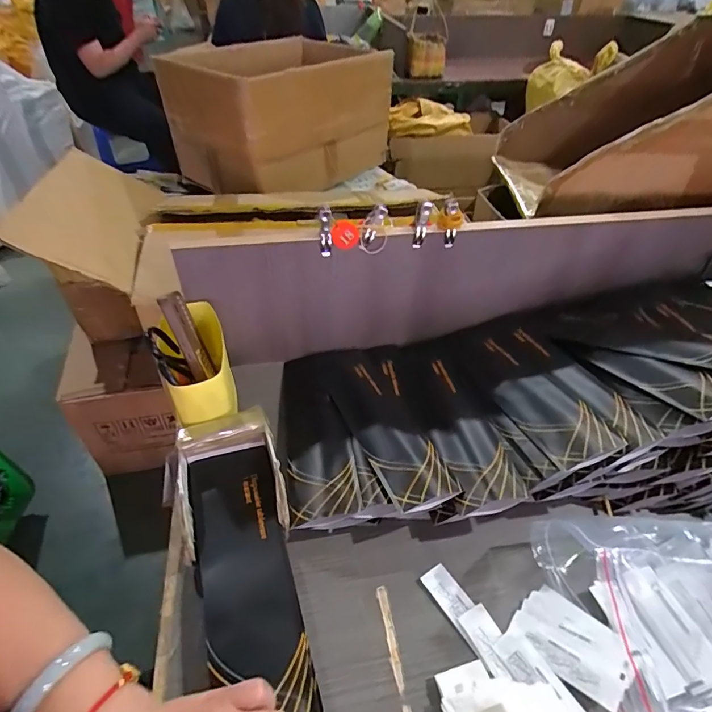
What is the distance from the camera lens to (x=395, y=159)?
1.941 meters

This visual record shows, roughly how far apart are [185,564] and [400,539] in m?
0.218

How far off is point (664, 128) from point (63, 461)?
1.653m

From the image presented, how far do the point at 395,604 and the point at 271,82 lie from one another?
864mm

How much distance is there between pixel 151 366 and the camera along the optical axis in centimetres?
116.0

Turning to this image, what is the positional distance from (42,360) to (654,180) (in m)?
1.776

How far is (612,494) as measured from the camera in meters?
0.494

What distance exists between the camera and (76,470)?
133.8 centimetres

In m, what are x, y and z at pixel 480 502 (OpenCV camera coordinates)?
(0.126, 0.149, 0.451)

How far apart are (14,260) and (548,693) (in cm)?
258.9

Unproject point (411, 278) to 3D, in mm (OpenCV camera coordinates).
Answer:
(76, -106, 604)

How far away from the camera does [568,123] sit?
951 mm

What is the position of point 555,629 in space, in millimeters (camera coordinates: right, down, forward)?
(182, 250, 404)

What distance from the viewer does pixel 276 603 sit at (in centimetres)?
39.4

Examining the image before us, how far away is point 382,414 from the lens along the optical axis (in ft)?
1.990

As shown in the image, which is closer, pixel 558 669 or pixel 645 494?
pixel 558 669

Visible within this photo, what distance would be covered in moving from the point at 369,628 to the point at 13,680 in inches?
10.64

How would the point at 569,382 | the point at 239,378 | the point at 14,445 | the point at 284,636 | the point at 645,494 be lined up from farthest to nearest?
the point at 14,445 → the point at 239,378 → the point at 569,382 → the point at 645,494 → the point at 284,636

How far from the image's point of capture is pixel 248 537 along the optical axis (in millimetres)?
444

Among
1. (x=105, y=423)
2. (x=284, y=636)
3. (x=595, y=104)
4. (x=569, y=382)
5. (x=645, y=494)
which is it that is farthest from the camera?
(x=105, y=423)

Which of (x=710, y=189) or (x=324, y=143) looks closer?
(x=710, y=189)

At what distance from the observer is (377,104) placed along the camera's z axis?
1035 millimetres

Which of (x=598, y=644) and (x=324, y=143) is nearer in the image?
(x=598, y=644)
